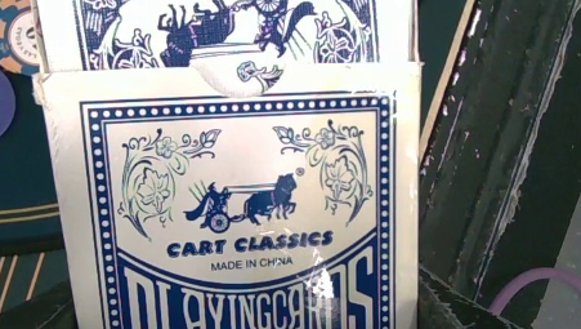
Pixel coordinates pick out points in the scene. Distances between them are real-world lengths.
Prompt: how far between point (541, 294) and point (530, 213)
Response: 0.056 m

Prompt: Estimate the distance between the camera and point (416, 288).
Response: 0.105 m

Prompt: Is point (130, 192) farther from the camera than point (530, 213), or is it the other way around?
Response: point (530, 213)

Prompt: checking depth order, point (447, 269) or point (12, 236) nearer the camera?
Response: point (12, 236)

